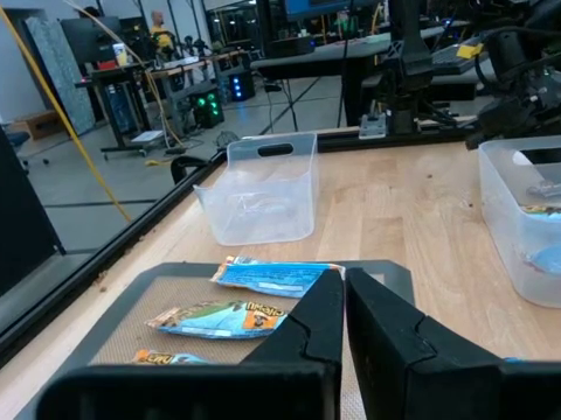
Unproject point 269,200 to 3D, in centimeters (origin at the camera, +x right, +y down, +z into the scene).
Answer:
(-1.2, -1.2, 45.1)

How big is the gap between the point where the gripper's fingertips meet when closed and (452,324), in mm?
234

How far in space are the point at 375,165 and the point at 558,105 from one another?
0.279m

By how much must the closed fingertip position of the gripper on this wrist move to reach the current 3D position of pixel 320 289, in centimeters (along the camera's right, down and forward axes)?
(-0.8, -0.1, -1.9)

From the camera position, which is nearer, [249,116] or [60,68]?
[249,116]

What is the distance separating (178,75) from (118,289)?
15.102 ft

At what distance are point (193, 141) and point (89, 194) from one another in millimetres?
1255

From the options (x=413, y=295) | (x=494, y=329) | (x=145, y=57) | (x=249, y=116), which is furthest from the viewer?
(x=249, y=116)

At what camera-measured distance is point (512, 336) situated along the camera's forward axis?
27.3 centimetres

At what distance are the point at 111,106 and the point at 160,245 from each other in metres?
4.095

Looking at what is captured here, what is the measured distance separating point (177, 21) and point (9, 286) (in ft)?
12.182

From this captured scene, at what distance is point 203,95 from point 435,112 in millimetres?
4203

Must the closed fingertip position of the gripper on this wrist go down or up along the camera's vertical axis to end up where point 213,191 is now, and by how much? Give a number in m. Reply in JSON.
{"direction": "up", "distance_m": 0.042}

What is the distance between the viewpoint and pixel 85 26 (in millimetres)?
3698

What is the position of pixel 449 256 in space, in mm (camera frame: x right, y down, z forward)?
(173, 47, 375)

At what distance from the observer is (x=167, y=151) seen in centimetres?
422.1

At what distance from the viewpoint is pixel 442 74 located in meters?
0.915

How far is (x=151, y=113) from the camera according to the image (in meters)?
4.690

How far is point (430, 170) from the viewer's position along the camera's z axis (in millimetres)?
574

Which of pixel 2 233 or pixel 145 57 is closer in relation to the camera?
pixel 2 233

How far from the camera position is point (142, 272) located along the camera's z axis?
45.7 cm

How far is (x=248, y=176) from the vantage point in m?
0.621

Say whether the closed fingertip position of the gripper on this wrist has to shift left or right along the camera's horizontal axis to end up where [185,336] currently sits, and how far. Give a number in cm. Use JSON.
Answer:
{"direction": "left", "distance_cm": 10.1}

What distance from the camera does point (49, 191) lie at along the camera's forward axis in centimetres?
369.4

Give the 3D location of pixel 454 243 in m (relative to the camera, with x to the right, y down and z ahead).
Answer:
(0.187, 0.036, 0.394)

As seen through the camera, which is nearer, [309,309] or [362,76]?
[309,309]

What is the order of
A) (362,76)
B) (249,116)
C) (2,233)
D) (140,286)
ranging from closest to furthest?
(140,286) < (362,76) < (2,233) < (249,116)
